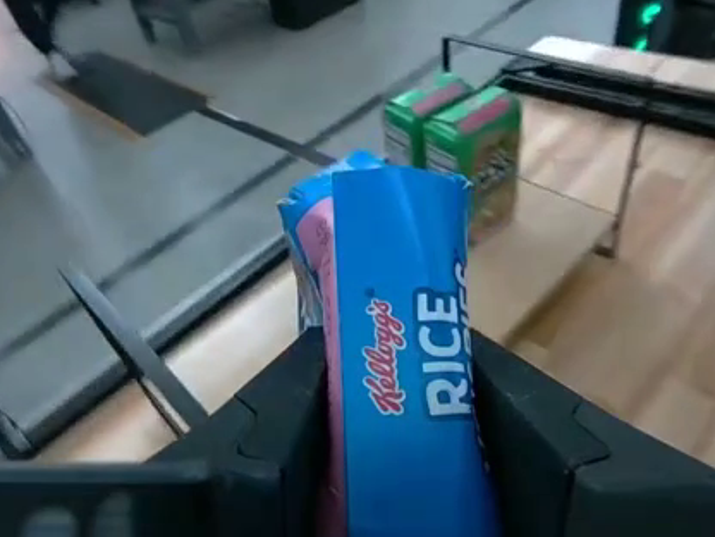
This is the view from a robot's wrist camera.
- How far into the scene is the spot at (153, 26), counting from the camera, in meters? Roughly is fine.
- 3.67m
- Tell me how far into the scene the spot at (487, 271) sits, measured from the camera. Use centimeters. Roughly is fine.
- 49cm
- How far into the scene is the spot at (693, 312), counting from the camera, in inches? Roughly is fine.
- 19in
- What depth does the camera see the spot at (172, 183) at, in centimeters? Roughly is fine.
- 232cm
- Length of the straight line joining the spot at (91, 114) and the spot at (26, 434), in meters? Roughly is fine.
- 2.86m
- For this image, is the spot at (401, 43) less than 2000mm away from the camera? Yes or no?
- No
